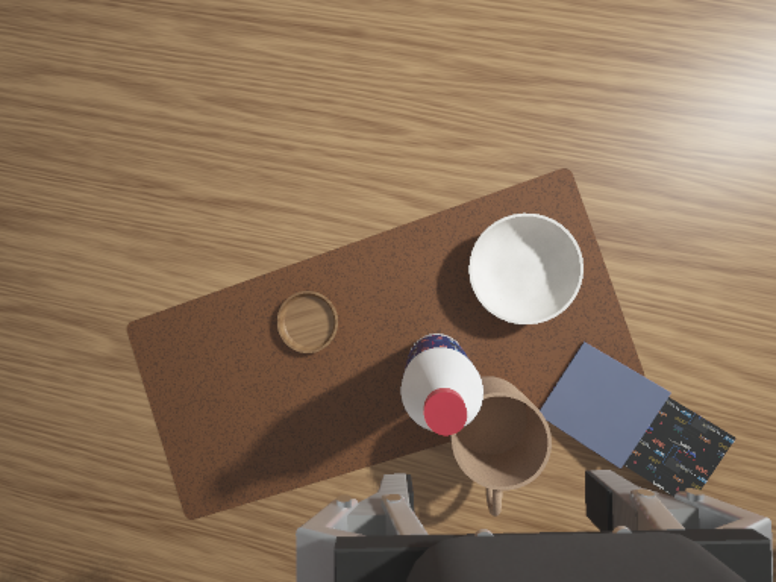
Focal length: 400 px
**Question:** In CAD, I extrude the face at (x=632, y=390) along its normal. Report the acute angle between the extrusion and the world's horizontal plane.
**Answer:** 80 deg

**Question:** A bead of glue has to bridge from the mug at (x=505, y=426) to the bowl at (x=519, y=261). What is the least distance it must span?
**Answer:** 67 mm

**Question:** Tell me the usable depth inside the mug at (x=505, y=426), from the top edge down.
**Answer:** 76 mm

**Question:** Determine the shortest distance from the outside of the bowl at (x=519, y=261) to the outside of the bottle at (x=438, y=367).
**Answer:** 50 mm

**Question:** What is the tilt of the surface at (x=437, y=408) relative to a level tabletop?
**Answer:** 0 deg

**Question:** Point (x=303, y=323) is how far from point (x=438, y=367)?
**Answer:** 226 mm

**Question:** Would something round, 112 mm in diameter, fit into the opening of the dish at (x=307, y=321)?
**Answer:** no

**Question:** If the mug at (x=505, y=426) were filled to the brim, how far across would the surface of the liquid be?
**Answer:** 89 mm

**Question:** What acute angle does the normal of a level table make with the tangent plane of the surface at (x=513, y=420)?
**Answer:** 90 deg

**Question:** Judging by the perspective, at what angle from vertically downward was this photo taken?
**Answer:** 5 deg

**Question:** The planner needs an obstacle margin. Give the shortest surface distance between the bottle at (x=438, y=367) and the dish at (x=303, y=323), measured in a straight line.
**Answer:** 91 mm

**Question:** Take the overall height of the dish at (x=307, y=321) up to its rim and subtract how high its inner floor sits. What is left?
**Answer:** 9 mm

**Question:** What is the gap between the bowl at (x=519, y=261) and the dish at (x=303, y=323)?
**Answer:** 162 mm

